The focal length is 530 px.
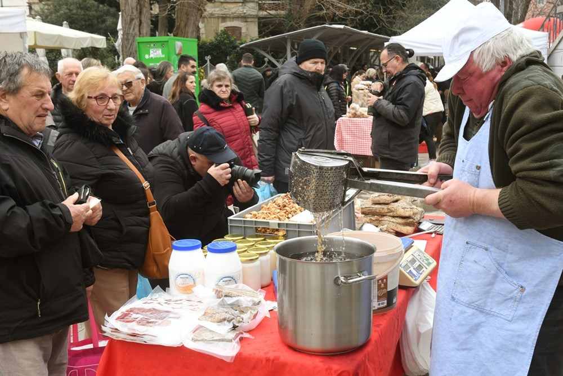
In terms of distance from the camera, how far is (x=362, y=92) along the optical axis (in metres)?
9.38

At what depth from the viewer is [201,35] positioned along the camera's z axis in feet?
106

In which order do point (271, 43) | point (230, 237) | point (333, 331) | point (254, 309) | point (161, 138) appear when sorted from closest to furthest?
point (333, 331)
point (254, 309)
point (230, 237)
point (161, 138)
point (271, 43)

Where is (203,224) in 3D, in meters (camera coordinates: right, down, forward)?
(-0.50, 0.23, 3.38)

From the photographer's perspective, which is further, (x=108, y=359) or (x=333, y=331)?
(x=108, y=359)

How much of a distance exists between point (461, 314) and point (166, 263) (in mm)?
1708

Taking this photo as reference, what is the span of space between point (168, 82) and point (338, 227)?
4684mm

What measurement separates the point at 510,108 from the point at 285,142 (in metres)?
3.07

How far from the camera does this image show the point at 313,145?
4.62 metres

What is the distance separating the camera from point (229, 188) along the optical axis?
3.30 m

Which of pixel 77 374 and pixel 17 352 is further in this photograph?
pixel 77 374

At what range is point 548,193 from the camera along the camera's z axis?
1571mm

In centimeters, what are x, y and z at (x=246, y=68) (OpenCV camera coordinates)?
(-65, -224, 992)

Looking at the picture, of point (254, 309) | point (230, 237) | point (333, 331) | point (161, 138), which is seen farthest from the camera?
point (161, 138)

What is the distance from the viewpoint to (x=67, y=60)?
15.9ft

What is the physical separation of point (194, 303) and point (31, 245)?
686 millimetres

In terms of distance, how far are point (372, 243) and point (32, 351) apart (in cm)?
153

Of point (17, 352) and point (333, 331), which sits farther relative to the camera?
point (17, 352)

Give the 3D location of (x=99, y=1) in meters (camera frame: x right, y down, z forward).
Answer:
(-9.09, -9.30, 26.44)

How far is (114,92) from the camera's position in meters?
2.97

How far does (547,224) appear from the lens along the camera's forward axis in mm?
1625

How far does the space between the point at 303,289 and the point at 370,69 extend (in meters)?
11.9

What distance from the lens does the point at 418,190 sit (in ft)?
6.13
